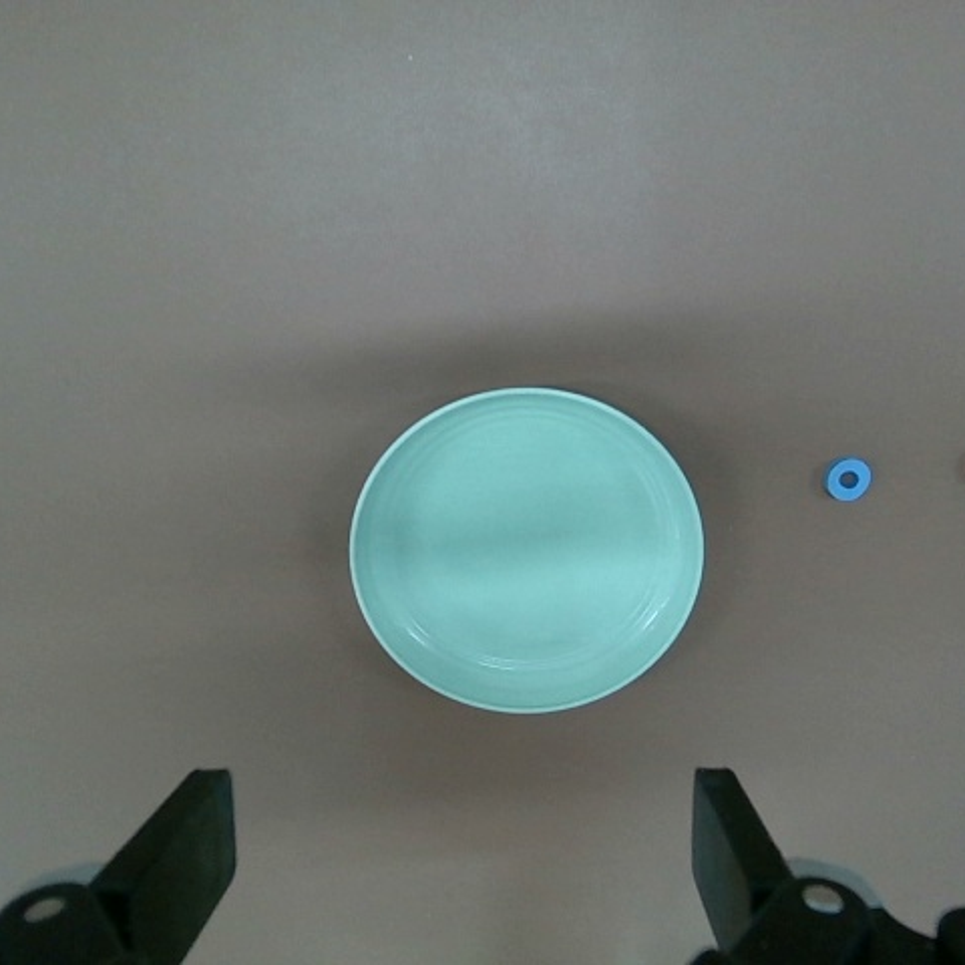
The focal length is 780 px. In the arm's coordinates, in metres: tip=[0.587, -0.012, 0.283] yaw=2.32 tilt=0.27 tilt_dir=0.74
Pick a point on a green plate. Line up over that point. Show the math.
Green plate: pixel (529, 551)
Where the gripper would land: (496, 424)
Gap right in the picture: about 0.018 m
Gap up in the picture: about -0.078 m
Picture right, in the arm's axes = (cos(yaw), sin(yaw)) = (cos(2.32), sin(2.32)) = (-0.681, 0.732)
Picture up, in the arm's axes = (-sin(yaw), cos(yaw)) = (-0.732, -0.681)
Move = gap right * picture right + gap up * picture up = 0.018 * (-0.681, 0.732) + (-0.078) * (-0.732, -0.681) = (0.045, 0.066) m
New position = tip + move = (0.587, -0.012) + (0.045, 0.066) = (0.632, 0.054) m
Distance to move = sqrt(0.045^2 + 0.066^2) = 0.080 m
Lined up before moving (within 0.02 m)? 0.080 >= 0.02, so no
